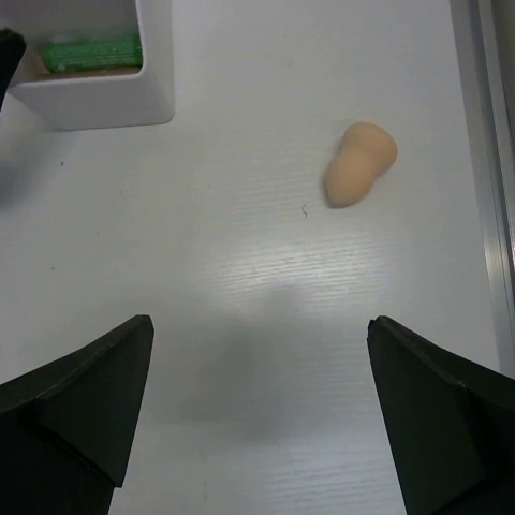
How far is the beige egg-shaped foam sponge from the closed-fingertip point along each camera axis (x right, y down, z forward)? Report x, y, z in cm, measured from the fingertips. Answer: (6.9, -9.3, 12.6)
